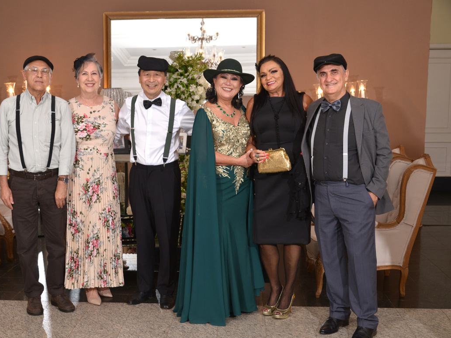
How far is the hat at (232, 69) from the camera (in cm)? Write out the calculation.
Edge pixels: (203, 75), (254, 76)
True size: about 32.3 cm
Size in pixels = sqrt((254 - 203)^2 + (76 - 75)^2) = 51 px
Focal length: about 640 px
Depth = focal length * true size / size in pixels = 640 * 32.3 / 51 = 405.3 cm
